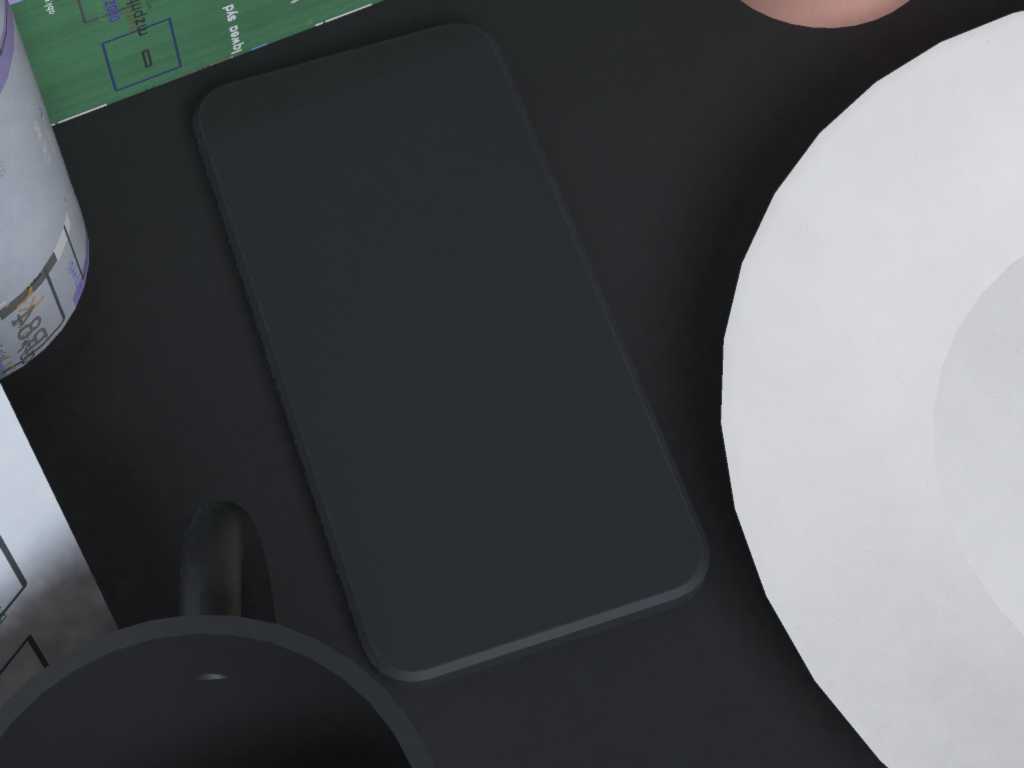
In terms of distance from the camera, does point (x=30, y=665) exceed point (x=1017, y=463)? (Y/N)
N

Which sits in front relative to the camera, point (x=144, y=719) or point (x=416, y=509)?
point (x=144, y=719)

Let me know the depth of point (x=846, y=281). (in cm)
43.9 cm

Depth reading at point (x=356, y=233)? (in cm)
45.1 cm

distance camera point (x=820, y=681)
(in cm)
38.7 cm

